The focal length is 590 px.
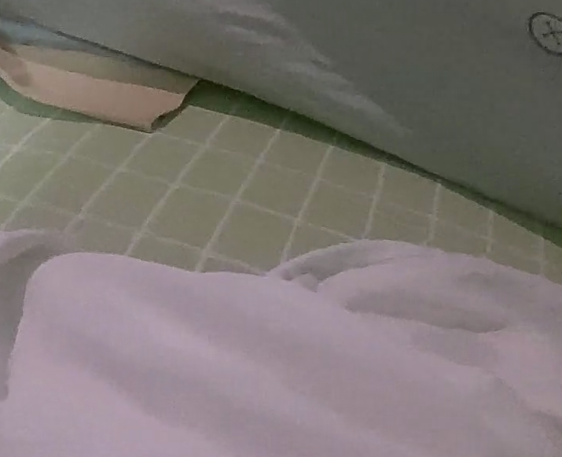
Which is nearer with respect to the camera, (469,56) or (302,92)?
(469,56)

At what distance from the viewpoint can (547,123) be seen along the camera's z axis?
312mm

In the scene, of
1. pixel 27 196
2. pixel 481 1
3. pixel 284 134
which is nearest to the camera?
pixel 481 1

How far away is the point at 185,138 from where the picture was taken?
387mm

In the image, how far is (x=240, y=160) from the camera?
374 mm

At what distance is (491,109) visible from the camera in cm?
32.1

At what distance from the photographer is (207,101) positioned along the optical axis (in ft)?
1.40

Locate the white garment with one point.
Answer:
[270,397]

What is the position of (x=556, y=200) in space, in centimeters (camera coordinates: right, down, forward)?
(17.3, -2.6, 34.4)

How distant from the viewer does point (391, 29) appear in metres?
0.31

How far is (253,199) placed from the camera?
34.7cm

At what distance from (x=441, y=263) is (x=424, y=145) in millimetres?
78

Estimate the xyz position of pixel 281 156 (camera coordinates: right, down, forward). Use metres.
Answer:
(0.000, -0.047, 0.384)

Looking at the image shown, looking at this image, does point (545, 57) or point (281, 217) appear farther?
point (281, 217)

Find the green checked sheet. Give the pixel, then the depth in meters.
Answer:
[151, 178], 0.350 meters

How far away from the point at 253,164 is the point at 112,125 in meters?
0.10

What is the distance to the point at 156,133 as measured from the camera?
1.272 feet

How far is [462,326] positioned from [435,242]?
6.6 centimetres

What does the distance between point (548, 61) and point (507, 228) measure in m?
0.12
